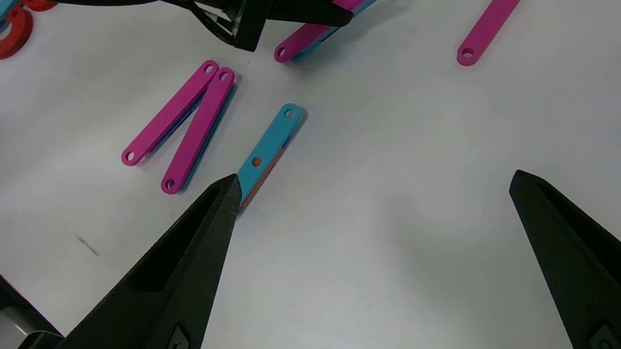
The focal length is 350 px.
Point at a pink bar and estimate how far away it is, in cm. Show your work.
Location: (220, 87)
Edges: (168, 193), (229, 69)
Apparent size = √((229 - 168)² + (193 - 69)²) = 138 px
True size ≈ 12.8 cm
Distance = focal length × true size / apparent size = 350 × 12.8 / 138 = 32.5 cm
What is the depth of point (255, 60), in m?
0.341
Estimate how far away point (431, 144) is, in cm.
28.4
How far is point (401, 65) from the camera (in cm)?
30.6
